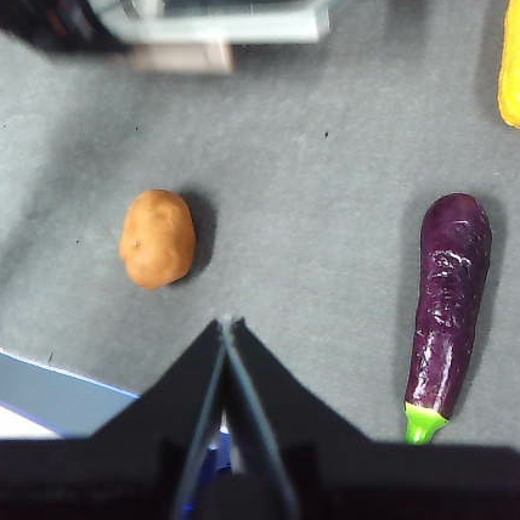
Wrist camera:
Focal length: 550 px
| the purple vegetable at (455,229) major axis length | 6.0 inches |
